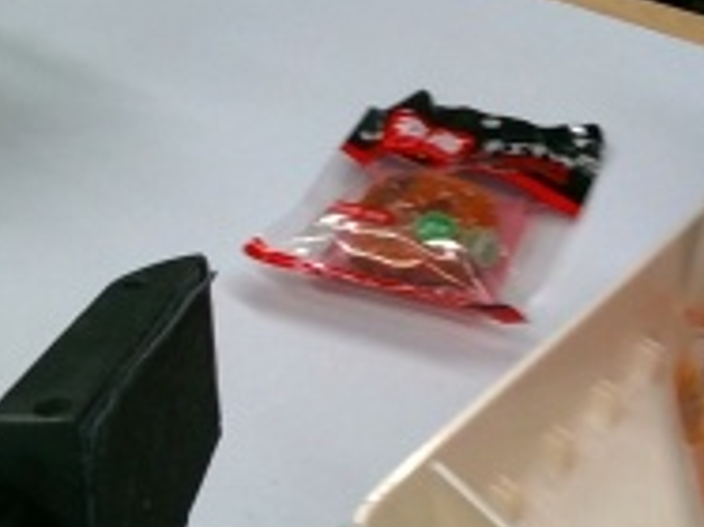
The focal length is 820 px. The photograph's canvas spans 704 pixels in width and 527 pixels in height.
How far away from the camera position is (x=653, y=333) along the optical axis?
10.53 inches

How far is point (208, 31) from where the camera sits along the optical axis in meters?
0.527

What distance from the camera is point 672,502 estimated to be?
0.241 m

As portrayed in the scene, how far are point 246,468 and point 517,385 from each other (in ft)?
0.330

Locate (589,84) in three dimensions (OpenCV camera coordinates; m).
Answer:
(0.130, -0.098, 0.436)

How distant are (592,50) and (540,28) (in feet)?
0.138

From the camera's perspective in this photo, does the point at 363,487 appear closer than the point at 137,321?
No

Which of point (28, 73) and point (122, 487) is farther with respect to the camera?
point (28, 73)

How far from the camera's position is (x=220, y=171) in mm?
406

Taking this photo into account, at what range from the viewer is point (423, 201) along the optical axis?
1.105 ft

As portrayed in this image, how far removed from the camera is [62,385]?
0.071m

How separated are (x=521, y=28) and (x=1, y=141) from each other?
0.303 m

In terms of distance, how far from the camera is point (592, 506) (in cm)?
24.3

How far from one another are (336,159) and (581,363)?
18.5 cm

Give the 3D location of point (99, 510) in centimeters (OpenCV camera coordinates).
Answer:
(-2.0, 2.0, 6.9)

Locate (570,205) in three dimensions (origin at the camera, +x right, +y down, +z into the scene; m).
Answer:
(0.096, -0.026, 0.352)

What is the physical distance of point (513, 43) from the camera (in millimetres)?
479

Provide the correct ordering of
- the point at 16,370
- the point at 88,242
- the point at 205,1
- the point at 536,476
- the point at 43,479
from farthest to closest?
the point at 205,1 → the point at 88,242 → the point at 16,370 → the point at 536,476 → the point at 43,479

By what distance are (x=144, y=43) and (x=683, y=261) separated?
37.8cm

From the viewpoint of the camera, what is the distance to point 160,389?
81 millimetres

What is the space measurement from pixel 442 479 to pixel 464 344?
0.366ft

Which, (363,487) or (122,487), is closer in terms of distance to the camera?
(122,487)

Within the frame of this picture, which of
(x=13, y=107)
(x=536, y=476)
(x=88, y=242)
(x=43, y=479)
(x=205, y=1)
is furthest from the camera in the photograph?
(x=205, y=1)
